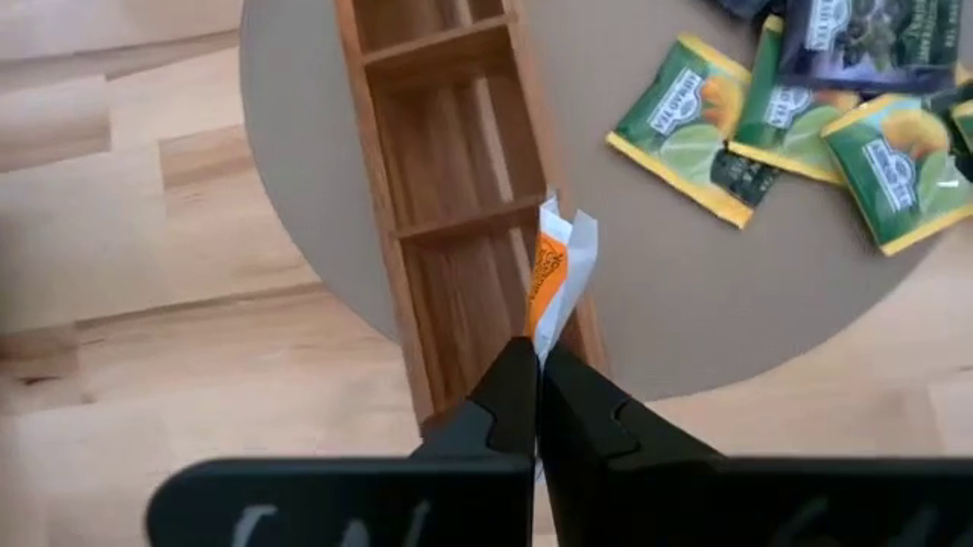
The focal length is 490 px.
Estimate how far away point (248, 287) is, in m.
0.259
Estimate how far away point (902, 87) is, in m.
0.218
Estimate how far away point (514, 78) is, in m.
0.231
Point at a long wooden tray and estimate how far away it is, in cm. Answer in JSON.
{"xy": [441, 181], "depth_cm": 24.1}
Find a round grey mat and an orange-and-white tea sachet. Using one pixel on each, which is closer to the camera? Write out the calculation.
Round grey mat: at (715, 304), depth ≈ 23.0 cm
Orange-and-white tea sachet: at (554, 277), depth ≈ 10.4 cm
Compare the depths: 10.4 < 23.0
Closer: orange-and-white tea sachet
